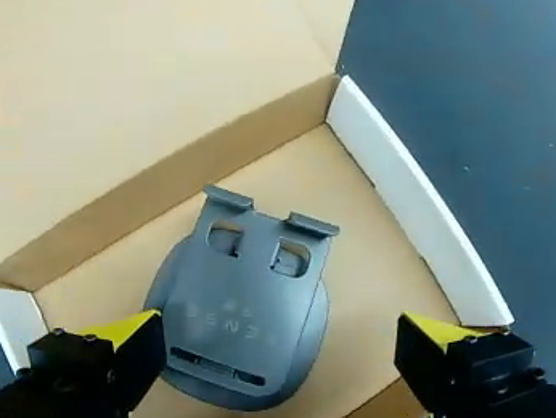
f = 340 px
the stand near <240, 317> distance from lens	0.131 m
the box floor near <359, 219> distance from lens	0.166 m
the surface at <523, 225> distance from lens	0.175 m
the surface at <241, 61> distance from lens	0.129 m
